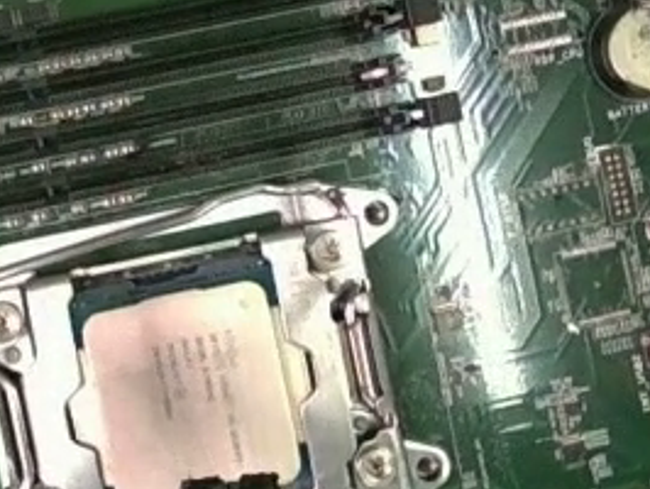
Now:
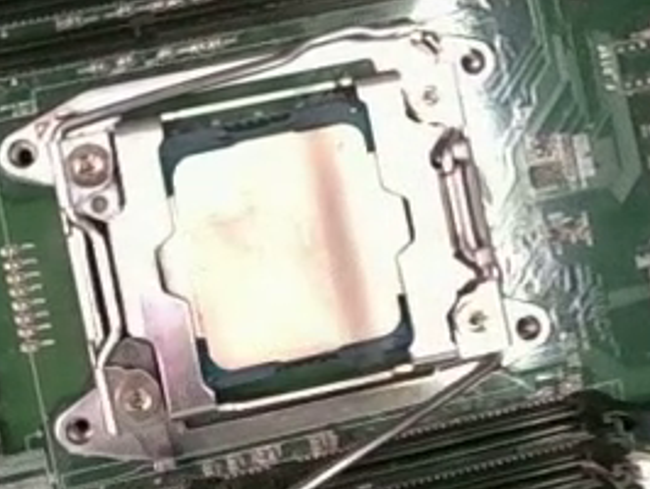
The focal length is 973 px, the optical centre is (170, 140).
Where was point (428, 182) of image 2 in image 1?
[330, 333]
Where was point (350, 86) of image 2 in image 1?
[255, 241]
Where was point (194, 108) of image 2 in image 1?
[103, 265]
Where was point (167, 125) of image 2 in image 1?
[77, 281]
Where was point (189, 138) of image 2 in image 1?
[99, 291]
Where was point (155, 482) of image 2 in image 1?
out of view
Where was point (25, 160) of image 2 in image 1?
out of view
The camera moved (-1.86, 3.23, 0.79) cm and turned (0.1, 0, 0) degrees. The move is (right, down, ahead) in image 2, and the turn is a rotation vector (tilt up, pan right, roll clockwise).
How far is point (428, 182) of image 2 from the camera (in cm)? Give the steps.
In image 1: (330, 333)
Lens distortion: small
Corrected for the turn = (330, 333) rotated by (-0.1, 0, 0) degrees = (330, 335)
Disparity in y = 335 − 182 = 153 px
Pixels from centre = 335 − 140 = 195 px
Depth = (focal length × move down − pixels from centre × move ahead) / disparity = (973 × 3.23 − 195 × 0.79) / 153 = (3142.79 − 154.05) / 153 = 2988.74 / 153 = 19.5 cm
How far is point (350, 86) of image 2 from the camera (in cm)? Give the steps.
In image 1: (255, 241)
Lens distortion: small
Corrected for the turn = (255, 241) rotated by (-0.1, 0, 0) degrees = (255, 243)
Disparity in y = 243 − 86 = 157 px
Pixels from centre = 243 − 140 = 103 px
Depth = (focal length × move down − pixels from centre × move ahead) / disparity = (973 × 3.23 − 103 × 0.79) / 157 = (3142.79 − 81.37) / 157 = 3061.42 / 157 = 19.5 cm
